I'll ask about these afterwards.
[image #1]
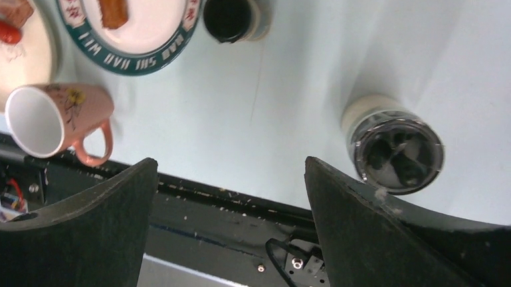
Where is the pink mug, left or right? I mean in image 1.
Left.
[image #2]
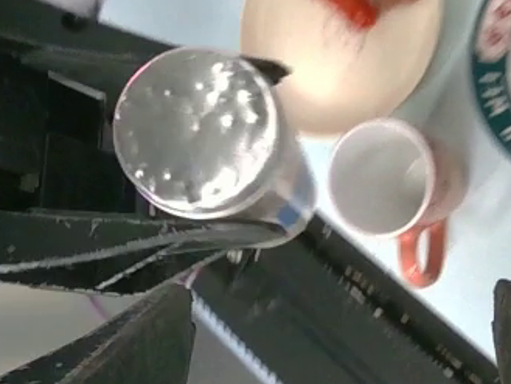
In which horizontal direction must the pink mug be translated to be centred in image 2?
Left.
